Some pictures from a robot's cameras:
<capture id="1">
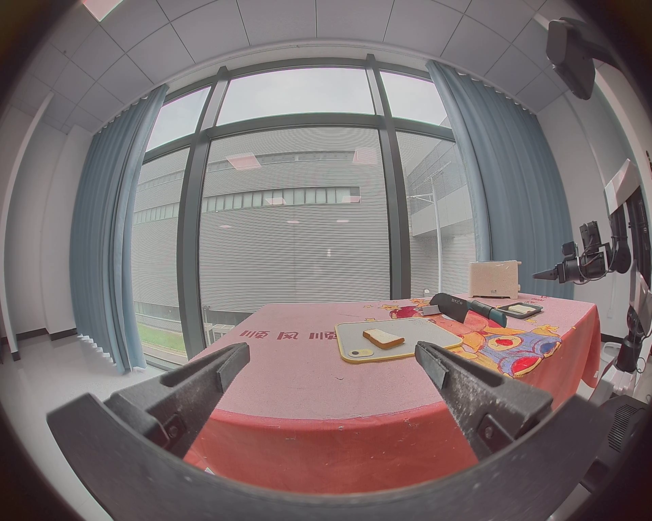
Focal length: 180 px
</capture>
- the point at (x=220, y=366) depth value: 71 mm
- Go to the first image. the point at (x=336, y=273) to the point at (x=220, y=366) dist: 1072 mm
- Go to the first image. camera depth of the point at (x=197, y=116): 1094 mm
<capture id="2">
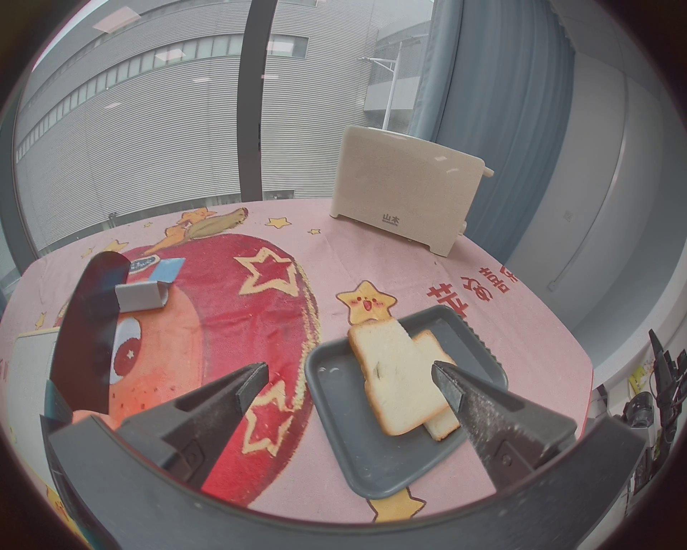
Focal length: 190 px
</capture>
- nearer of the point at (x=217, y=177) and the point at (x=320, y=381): the point at (x=320, y=381)
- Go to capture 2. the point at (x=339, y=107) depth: 571 mm
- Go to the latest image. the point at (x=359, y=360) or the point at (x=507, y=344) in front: the point at (x=359, y=360)
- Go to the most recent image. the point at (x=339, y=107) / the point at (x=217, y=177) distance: 528 mm
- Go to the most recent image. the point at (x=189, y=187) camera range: 555 mm
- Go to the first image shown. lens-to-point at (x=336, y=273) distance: 1136 mm
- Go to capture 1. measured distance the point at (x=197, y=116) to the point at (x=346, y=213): 1572 mm
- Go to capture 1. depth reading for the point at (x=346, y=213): 1141 mm
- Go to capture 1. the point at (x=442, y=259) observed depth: 1114 mm
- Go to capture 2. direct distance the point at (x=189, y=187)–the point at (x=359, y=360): 828 mm
